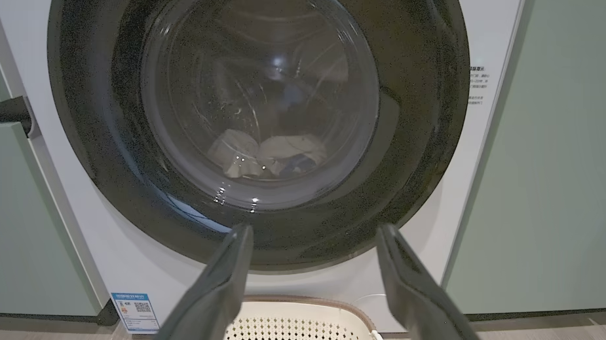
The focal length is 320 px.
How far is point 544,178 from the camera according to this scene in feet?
1.471

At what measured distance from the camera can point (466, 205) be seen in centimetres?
47.3

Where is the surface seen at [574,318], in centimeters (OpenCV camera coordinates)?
(62.3, 34.1, 67.6)

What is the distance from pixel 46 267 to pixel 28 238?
0.217 feet

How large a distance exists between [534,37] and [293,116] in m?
0.301

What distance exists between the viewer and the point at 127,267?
54.3cm

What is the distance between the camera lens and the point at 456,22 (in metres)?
0.326

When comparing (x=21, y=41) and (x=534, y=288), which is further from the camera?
(x=534, y=288)

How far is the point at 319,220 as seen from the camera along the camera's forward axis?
45.6 cm

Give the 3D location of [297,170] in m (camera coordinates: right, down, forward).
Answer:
(-0.007, 0.003, 0.470)

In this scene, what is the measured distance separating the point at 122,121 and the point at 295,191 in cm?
24.5

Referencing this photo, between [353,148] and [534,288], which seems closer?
[353,148]

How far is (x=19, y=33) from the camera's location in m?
0.377

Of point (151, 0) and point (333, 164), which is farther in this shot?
point (333, 164)

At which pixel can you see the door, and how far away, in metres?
[93,121], 0.391 metres

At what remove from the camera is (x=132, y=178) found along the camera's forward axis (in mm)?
429

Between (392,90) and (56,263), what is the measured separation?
0.607 meters

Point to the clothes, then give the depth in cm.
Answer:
(266, 153), 46.9 cm

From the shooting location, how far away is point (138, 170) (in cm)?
43.0
